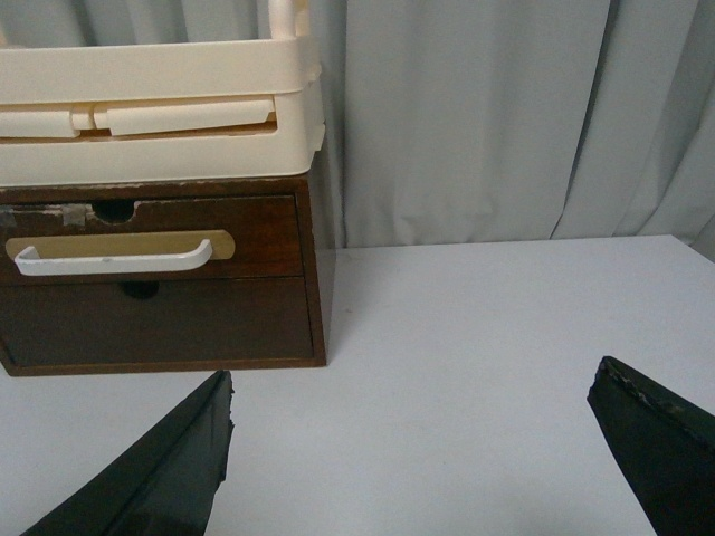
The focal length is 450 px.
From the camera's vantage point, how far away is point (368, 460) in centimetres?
38.5

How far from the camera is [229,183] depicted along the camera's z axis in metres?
0.380

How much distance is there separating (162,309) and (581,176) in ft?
1.932

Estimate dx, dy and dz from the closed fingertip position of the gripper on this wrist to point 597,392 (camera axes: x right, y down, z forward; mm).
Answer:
(47, 5, 0)

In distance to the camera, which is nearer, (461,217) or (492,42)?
(492,42)

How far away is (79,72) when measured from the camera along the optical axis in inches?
13.17

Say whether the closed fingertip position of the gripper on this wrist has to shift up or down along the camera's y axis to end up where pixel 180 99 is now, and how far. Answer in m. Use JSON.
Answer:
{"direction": "up", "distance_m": 0.162}

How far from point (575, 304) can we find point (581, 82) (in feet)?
0.960

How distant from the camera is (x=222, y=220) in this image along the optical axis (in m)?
0.394

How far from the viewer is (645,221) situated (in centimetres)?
69.9

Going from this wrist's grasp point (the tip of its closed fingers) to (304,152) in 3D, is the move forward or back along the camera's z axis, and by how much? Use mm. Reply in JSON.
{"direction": "forward", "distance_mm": 277}

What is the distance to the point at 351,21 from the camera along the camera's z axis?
0.529m

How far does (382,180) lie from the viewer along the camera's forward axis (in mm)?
647

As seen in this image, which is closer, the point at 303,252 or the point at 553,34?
the point at 303,252

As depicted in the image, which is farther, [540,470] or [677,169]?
[677,169]

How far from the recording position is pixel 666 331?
530mm

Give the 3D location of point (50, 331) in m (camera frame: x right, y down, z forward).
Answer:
(-0.313, 0.059, 0.449)

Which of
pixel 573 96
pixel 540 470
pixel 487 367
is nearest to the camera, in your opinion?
pixel 540 470

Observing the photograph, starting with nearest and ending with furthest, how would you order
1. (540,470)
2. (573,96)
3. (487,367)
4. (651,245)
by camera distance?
1. (540,470)
2. (487,367)
3. (573,96)
4. (651,245)

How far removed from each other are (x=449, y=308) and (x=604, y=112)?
0.343m

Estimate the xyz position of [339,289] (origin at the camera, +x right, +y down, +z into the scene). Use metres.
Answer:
(-0.026, 0.023, 0.613)

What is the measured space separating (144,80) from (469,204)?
472 mm

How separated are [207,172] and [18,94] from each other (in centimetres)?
14.9

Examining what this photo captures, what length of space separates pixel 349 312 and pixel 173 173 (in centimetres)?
27.4

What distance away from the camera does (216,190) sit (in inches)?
15.03

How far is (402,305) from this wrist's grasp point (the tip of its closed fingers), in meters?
0.486

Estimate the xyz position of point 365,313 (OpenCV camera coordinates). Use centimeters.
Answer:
(1.0, 5.1, 56.7)
